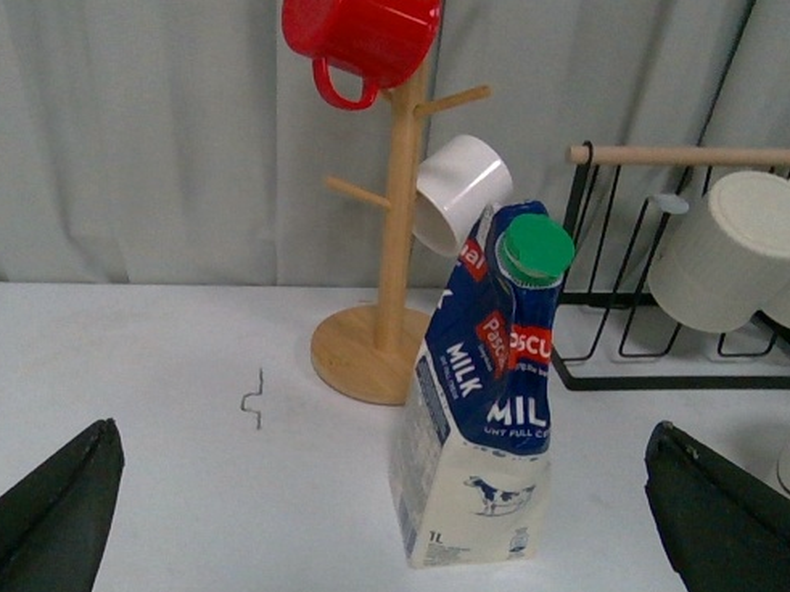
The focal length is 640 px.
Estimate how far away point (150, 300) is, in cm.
61.9
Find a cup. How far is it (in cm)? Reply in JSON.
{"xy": [362, 8], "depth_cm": 34.9}
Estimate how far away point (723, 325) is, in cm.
48.0
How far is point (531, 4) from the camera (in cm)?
46.2
